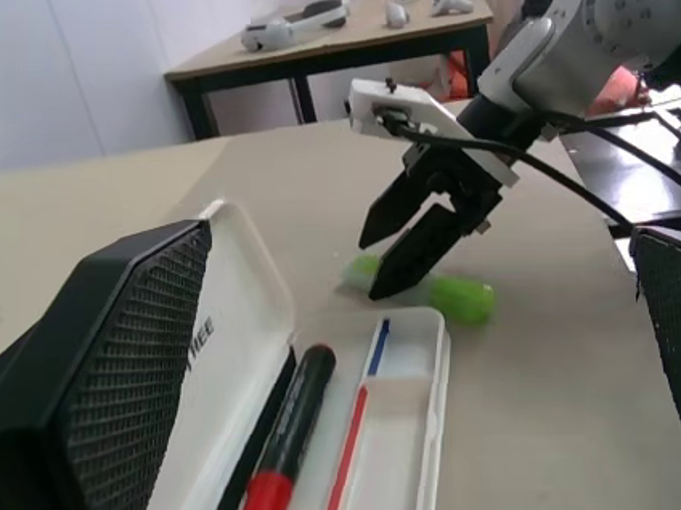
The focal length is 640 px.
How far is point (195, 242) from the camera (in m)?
0.096
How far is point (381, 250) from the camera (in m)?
0.438
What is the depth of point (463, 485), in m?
0.245
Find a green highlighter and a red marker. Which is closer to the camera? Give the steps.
Green highlighter: at (463, 300), depth ≈ 34.6 cm
Red marker: at (270, 491), depth ≈ 24.8 cm
Depths: 24.8 < 34.6
Closer: red marker
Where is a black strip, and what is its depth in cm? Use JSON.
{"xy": [230, 501], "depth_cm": 25.0}
